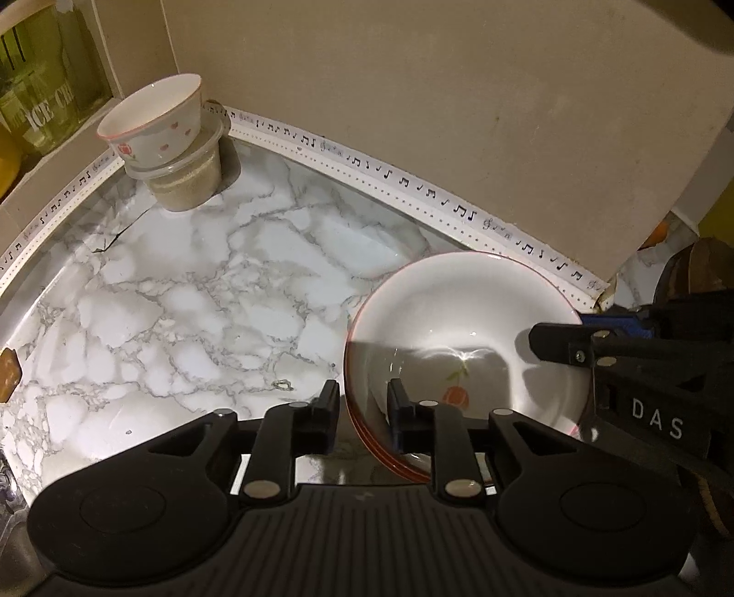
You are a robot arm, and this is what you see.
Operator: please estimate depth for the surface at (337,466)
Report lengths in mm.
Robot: 218 mm
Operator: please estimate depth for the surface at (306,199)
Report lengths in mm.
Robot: 330 mm
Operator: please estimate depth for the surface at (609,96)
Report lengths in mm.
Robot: 116 mm
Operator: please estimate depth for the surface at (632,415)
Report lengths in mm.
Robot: 74 mm
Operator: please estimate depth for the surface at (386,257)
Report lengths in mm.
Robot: 302 mm
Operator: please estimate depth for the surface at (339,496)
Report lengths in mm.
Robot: 59 mm
